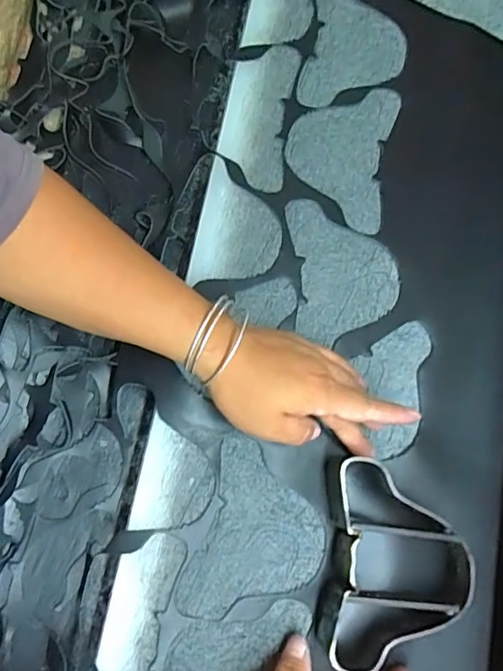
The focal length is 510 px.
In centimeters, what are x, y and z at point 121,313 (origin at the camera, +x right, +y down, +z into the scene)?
(-9.4, -1.5, 34.2)

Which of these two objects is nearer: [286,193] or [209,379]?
[209,379]

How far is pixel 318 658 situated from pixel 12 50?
553 millimetres

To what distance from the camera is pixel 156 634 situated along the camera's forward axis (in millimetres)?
363

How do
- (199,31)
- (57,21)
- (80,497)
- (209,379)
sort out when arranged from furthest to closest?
1. (199,31)
2. (57,21)
3. (80,497)
4. (209,379)

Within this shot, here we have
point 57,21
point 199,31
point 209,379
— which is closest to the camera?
point 209,379

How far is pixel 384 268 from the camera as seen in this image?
0.458 metres

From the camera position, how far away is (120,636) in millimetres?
356

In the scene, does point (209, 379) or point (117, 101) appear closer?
point (209, 379)

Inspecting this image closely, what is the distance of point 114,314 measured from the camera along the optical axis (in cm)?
34.2

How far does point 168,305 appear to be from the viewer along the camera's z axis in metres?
0.347

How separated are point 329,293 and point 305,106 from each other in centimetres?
17.0

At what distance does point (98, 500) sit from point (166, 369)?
122 millimetres

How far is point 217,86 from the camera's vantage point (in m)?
0.492

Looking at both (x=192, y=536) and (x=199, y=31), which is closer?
(x=192, y=536)

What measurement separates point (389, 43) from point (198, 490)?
0.428m

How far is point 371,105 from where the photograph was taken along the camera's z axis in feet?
1.583

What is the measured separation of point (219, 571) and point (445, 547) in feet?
0.554

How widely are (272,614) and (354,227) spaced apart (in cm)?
31.5

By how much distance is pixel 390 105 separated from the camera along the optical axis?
1.604 ft

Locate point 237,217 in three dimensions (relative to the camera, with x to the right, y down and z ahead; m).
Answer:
(-0.018, -0.100, 0.436)

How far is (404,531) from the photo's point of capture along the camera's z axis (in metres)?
0.385

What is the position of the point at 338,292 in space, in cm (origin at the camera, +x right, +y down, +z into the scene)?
(6.4, -3.5, 44.4)
